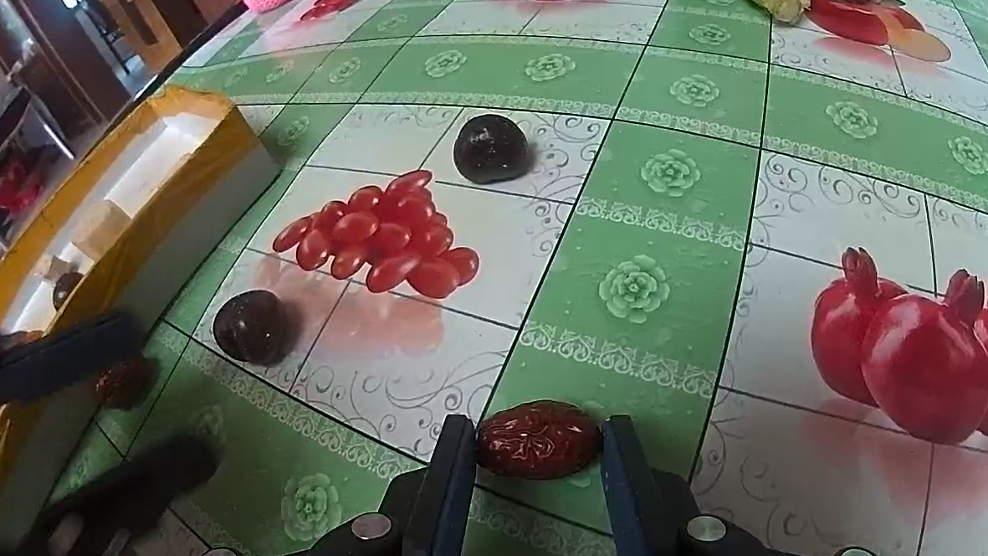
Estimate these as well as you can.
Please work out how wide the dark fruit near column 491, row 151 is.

2.6 centimeters.

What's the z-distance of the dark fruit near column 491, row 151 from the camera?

17.2 centimeters.

